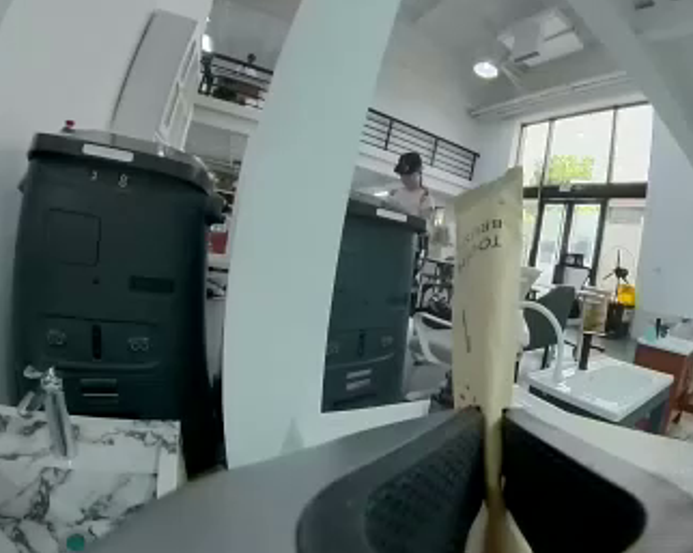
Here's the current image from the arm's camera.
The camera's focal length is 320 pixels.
Q1. Let me know the depth of the point at column 437, row 173.
[A] 6.57 meters
[B] 4.11 meters
[C] 10.49 meters
A1. A

Q2. What distance separates the point at column 364, row 72 from the camera?
[A] 0.65 meters
[B] 0.42 meters
[C] 1.03 meters
[D] 0.27 meters
A2. A

Q3. the point at column 547, row 97 further from lens than the point at column 573, row 295
[A] No
[B] Yes
A3. B

Q4. Can you tell how far the point at column 207, row 130 is from the camera?
[A] 3.23 meters
[B] 5.16 meters
A4. B

